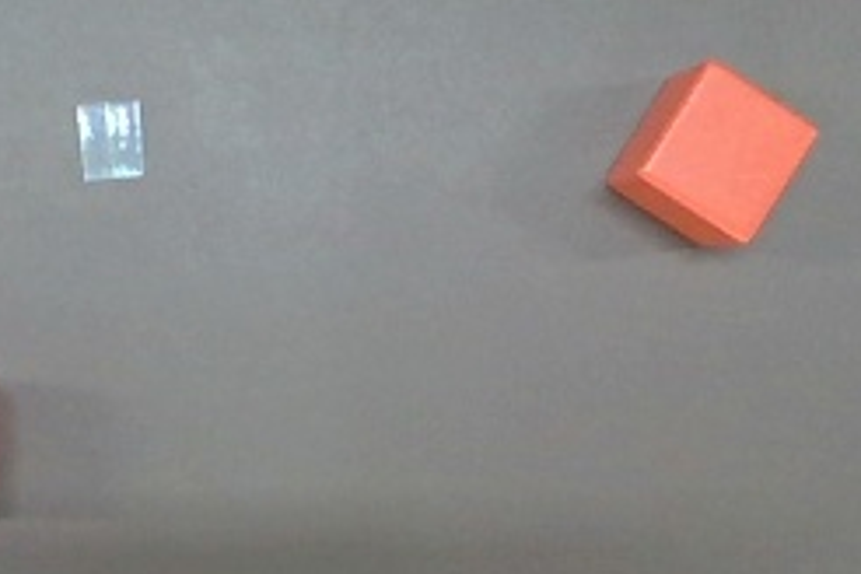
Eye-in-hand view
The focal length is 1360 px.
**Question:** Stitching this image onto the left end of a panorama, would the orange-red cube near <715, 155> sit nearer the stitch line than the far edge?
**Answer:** yes

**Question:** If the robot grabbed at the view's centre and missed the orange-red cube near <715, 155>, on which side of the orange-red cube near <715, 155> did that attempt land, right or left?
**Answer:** left

